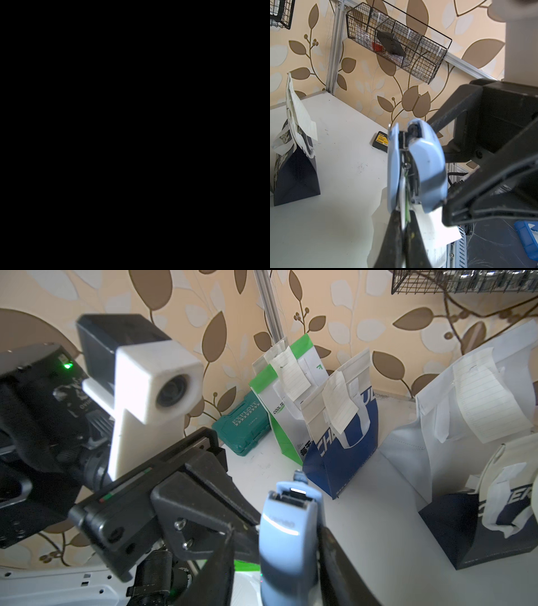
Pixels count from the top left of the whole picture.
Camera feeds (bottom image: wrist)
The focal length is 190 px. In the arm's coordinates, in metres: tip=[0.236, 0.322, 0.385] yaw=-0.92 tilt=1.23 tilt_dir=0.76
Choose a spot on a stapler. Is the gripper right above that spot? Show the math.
Stapler: pixel (287, 531)
Where the gripper would land: (274, 541)
Offset right in the picture ≈ 0.012 m
Offset up in the picture ≈ -0.001 m
Picture right, in the arm's axes = (cos(yaw), sin(yaw)) = (cos(-0.92), sin(-0.92)) = (0.606, -0.796)
Picture up, in the arm's axes = (-sin(yaw), cos(yaw)) = (0.796, 0.606)
Move = offset right × picture right + offset up × picture up = 0.012 × (0.606, -0.796) + (-0.001) × (0.796, 0.606) = (0.006, -0.010) m
Target = tip + move = (0.236, 0.322) + (0.006, -0.010) = (0.242, 0.312) m
Distance to move = √(0.006² + (-0.010)²) = 0.012 m
Lined up (within 0.02 m)? 0.012 < 0.02, so yes
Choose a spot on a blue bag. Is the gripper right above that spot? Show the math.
Blue bag: pixel (344, 456)
Where the gripper would land: (274, 541)
Offset right in the picture ≈ 0.075 m
Offset up in the picture ≈ 0.228 m
Picture right, in the arm's axes = (cos(yaw), sin(yaw)) = (cos(-0.92), sin(-0.92)) = (0.606, -0.796)
Picture up, in the arm's axes = (-sin(yaw), cos(yaw)) = (0.796, 0.606)
Move = offset right × picture right + offset up × picture up = 0.075 × (0.606, -0.796) + 0.228 × (0.796, 0.606) = (0.227, 0.078) m
Target = tip + move = (0.236, 0.322) + (0.227, 0.078) = (0.463, 0.400) m
Distance to move = √(0.227² + 0.078²) = 0.240 m
Lined up (within 0.02 m)? 0.240 ≥ 0.02, so no
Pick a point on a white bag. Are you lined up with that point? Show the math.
White bag: pixel (430, 444)
Where the gripper would land: (274, 541)
Offset right in the picture ≈ 0.211 m
Offset up in the picture ≈ 0.183 m
Picture right, in the arm's axes = (cos(yaw), sin(yaw)) = (cos(-0.92), sin(-0.92)) = (0.606, -0.796)
Picture up, in the arm's axes = (-sin(yaw), cos(yaw)) = (0.796, 0.606)
Move = offset right × picture right + offset up × picture up = 0.211 × (0.606, -0.796) + 0.183 × (0.796, 0.606) = (0.274, -0.057) m
Target = tip + move = (0.236, 0.322) + (0.274, -0.057) = (0.510, 0.265) m
Distance to move = √(0.274² + (-0.057)²) = 0.280 m
Lined up (within 0.02 m)? 0.280 ≥ 0.02, so no
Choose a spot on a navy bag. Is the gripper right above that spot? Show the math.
Navy bag: pixel (465, 531)
Where the gripper would land: (274, 541)
Offset right in the picture ≈ 0.219 m
Offset up in the picture ≈ 0.070 m
Picture right, in the arm's axes = (cos(yaw), sin(yaw)) = (cos(-0.92), sin(-0.92)) = (0.606, -0.796)
Picture up, in the arm's axes = (-sin(yaw), cos(yaw)) = (0.796, 0.606)
Move = offset right × picture right + offset up × picture up = 0.219 × (0.606, -0.796) + 0.070 × (0.796, 0.606) = (0.188, -0.132) m
Target = tip + move = (0.236, 0.322) + (0.188, -0.132) = (0.424, 0.190) m
Distance to move = √(0.188² + (-0.132)²) = 0.230 m
Lined up (within 0.02 m)? 0.230 ≥ 0.02, so no
